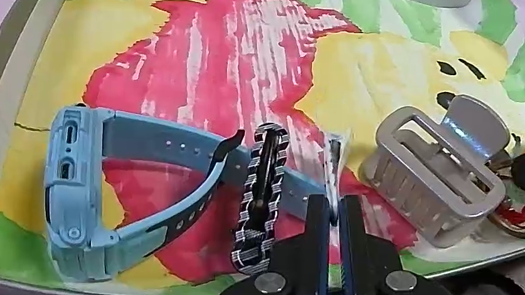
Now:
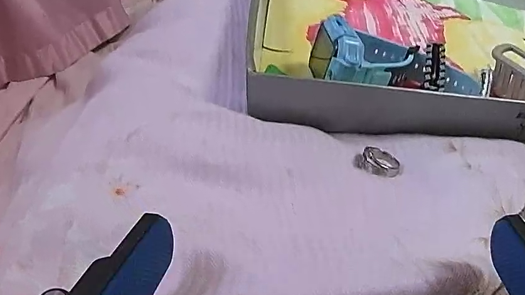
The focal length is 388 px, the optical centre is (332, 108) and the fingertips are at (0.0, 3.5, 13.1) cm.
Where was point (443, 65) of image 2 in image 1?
[282, 172]
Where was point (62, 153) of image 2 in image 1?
out of view
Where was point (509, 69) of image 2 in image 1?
[400, 171]
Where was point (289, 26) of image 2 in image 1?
[68, 70]
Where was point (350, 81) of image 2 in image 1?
[71, 282]
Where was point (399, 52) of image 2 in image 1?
[205, 156]
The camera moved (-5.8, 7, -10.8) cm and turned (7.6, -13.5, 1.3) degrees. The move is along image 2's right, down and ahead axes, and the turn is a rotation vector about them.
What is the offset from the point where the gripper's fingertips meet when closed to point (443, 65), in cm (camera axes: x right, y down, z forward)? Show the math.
Same point in image 1: (282, 172)
Lens distortion: small
Without the rotation = (282, 172) rotated by (-7.6, 13.5, -1.3) degrees = (376, 227)
Shift in y = 227 − 65 = 162 px
Pixels from centre = 227 − 108 = 119 px
Depth = (focal length × move down − pixels from centre × move ahead) / shift = (388 × 7 − 119 × (-10.8)) / 162 = (2716 − (-1285.2)) / 162 = 4001.2 / 162 = 24.7 cm
Right of the camera ≈ 7.4 cm
Down from the camera ≈ -2.9 cm
From the fingertips = (right, down, depth) − fingertips = (7.4, -2.9, 24.7) − (0.0, 3.5, 13.1) = (7.4, -6.4, 11.6) cm
Is that point where the fingertips would close? no
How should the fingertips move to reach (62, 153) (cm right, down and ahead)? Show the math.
Same point in image 1: out of view, so can't triangulate
Estimated depth ≈ 15.6 cm
Right of the camera ≈ -13.3 cm
Down from the camera ≈ 2.2 cm
From the fingertips = (right, down, depth) − fingertips = (-13.3, 2.2, 15.6) − (0.0, 3.5, 13.1) = (-13.3, -1.3, 2.5) cm
Is that point where the fingertips would close? no
